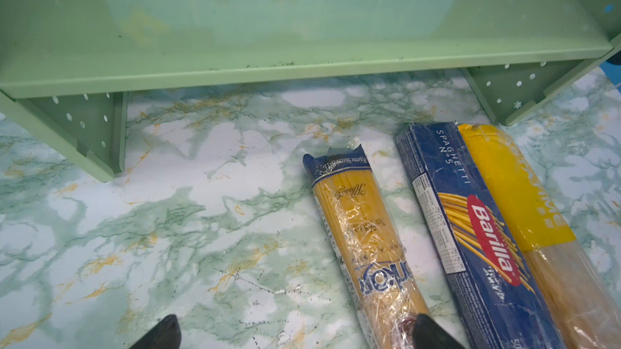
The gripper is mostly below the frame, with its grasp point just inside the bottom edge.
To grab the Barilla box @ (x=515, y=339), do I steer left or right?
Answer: right
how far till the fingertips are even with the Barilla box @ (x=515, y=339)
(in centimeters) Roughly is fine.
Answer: 6
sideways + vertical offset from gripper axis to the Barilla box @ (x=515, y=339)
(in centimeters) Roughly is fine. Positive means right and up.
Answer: 18, -10
